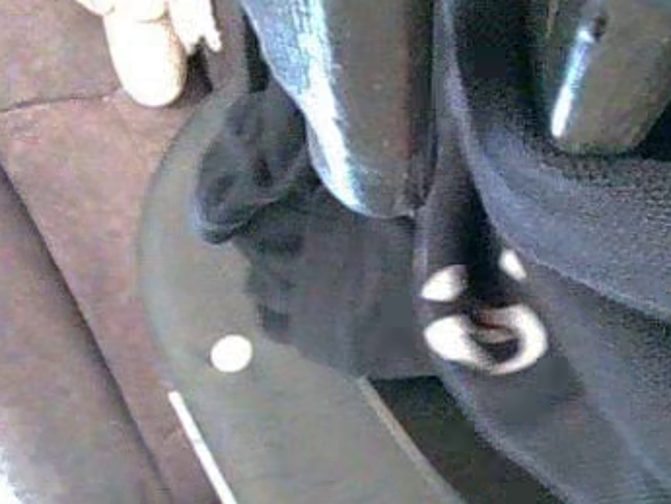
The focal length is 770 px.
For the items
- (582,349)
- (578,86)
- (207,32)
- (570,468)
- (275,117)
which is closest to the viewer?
(578,86)

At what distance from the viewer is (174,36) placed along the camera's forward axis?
95.2 cm

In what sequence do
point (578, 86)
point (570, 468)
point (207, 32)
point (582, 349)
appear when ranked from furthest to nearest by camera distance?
point (207, 32)
point (570, 468)
point (582, 349)
point (578, 86)

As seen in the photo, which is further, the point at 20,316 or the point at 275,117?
the point at 20,316

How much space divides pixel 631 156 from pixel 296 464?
1.175ft

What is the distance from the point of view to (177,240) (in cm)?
44.6

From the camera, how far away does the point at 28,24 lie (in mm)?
1029

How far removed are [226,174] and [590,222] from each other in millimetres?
271

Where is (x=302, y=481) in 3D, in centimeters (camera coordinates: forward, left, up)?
(40.8, 1.7, -11.9)

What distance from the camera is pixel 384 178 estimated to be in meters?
0.084

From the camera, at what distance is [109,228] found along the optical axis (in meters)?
1.016

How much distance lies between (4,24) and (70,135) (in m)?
0.155

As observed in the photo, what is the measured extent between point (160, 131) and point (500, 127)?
96.5 cm

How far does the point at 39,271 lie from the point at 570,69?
105.2 centimetres

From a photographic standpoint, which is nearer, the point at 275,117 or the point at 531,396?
the point at 531,396

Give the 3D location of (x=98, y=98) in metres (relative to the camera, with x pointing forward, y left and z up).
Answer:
(1.030, 0.293, 0.193)

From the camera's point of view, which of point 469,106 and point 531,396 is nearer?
point 469,106

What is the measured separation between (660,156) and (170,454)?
3.211 feet

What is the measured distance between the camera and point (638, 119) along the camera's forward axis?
2.78 inches

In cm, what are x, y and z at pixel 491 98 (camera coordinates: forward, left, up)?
(8.3, -1.7, 1.7)

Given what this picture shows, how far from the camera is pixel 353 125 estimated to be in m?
0.074

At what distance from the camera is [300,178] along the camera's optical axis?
31.8 cm

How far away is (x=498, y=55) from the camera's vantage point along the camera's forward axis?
0.275 feet
